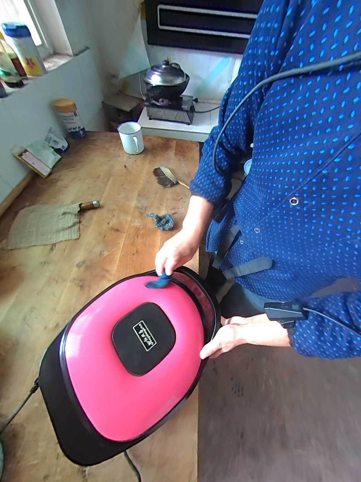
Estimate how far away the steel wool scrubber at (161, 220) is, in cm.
69.8
